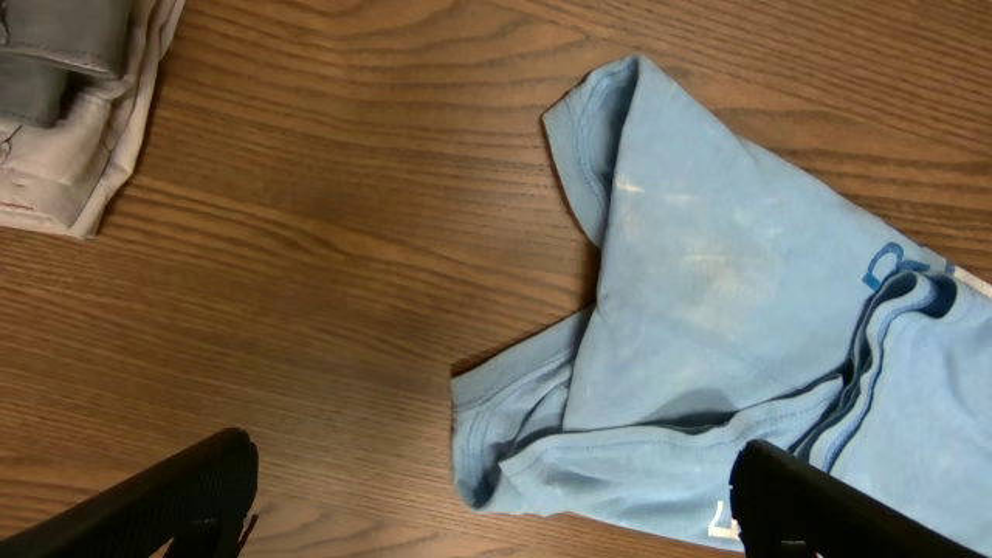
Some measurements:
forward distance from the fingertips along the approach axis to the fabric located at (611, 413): 13.4cm
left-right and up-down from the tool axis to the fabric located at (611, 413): Right: 5.9cm; down: 10.5cm
